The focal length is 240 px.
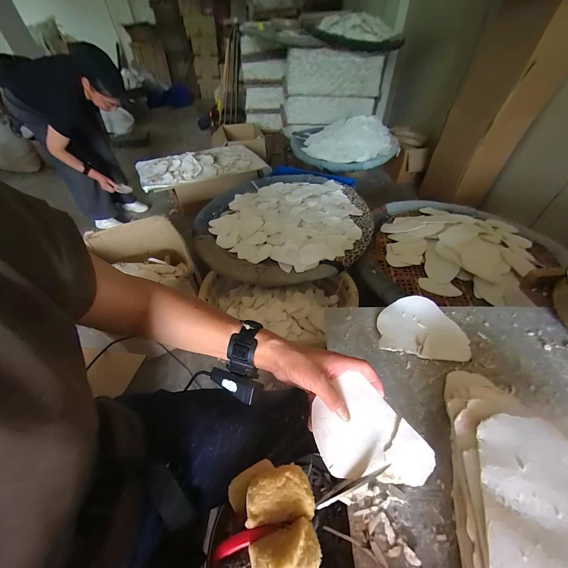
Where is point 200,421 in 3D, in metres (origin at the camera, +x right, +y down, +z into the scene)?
(-0.134, 0.222, 0.389)

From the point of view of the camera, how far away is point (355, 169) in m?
1.893

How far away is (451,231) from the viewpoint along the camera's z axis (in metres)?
0.939

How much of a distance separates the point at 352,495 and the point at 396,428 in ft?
0.289

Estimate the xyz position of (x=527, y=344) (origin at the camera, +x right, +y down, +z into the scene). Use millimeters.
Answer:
(434, 108, 431)

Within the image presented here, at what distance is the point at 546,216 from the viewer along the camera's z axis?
1.325 m

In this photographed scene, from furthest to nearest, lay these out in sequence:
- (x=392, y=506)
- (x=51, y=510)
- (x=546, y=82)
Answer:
(x=546, y=82)
(x=392, y=506)
(x=51, y=510)

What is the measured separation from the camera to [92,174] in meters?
1.482

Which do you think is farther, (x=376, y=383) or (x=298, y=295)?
(x=298, y=295)

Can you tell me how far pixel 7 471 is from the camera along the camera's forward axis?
5.89 inches

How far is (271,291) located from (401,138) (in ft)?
6.328

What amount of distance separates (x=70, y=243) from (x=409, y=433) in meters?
0.406

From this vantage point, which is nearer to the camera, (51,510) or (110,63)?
(51,510)

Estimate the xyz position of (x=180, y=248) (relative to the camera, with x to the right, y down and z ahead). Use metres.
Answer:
(-0.548, -0.186, 1.283)

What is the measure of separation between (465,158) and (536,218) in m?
0.510

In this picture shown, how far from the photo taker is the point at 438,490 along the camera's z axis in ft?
0.994

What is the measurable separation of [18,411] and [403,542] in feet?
1.296

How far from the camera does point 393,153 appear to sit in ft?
6.237

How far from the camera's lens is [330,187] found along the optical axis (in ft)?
4.570

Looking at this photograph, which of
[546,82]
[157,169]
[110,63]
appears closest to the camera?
[546,82]

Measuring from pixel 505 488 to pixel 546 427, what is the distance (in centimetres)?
9.5

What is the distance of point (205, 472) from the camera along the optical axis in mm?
349

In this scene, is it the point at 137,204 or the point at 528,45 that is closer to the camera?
the point at 528,45
